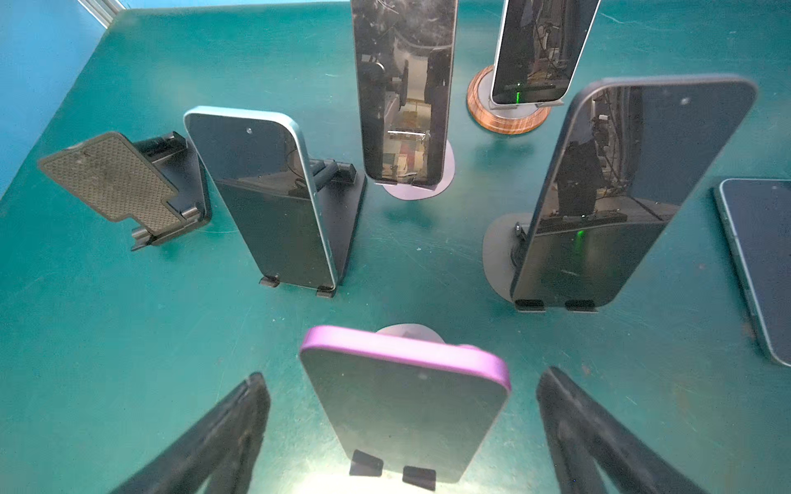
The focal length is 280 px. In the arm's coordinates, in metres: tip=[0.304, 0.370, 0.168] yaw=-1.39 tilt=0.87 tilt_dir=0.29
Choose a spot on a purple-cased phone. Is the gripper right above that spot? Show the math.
Purple-cased phone: at (413, 398)
Where the gripper would land: (394, 385)
Offset right in the picture ≈ 0.005 m
Offset up in the picture ≈ -0.005 m
Picture right, in the arm's axes = (cos(yaw), sin(yaw)) = (cos(-1.39), sin(-1.39)) = (0.180, -0.984)
Picture up, in the arm's axes = (-sin(yaw), cos(yaw)) = (0.984, 0.180)
Move = offset right · picture right + offset up · picture up = 0.005 · (0.180, -0.984) + (-0.005) · (0.984, 0.180) = (-0.004, -0.006) m
Goal = tip + move = (0.304, 0.370) + (-0.004, -0.006) = (0.300, 0.364) m
Length of the move = √((-0.004)² + (-0.006)²) = 0.007 m
Lined up (within 0.02 m)? 0.007 < 0.02, so yes
